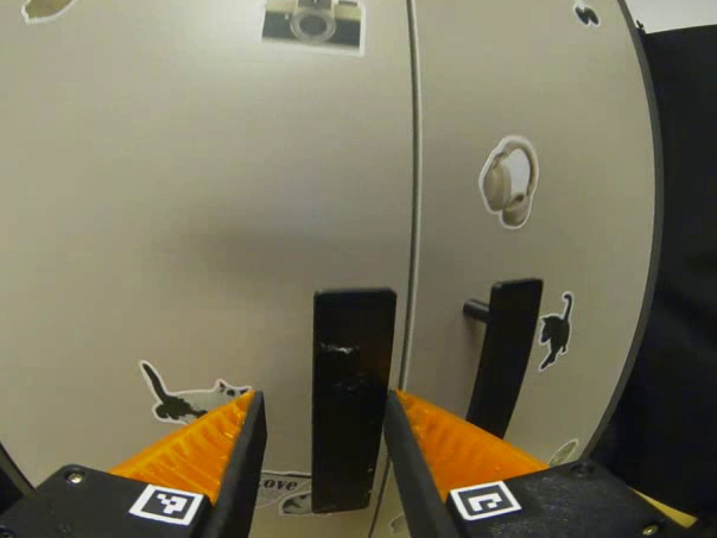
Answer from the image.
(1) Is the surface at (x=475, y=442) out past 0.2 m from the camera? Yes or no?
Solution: No
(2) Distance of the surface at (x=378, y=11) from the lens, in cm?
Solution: About 13.3 cm
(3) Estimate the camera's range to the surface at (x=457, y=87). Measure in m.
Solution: About 0.152 m
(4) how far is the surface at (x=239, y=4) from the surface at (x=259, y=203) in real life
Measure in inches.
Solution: About 3.9 in
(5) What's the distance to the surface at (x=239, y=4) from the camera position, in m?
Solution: About 0.116 m
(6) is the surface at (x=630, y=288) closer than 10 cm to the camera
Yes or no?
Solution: No
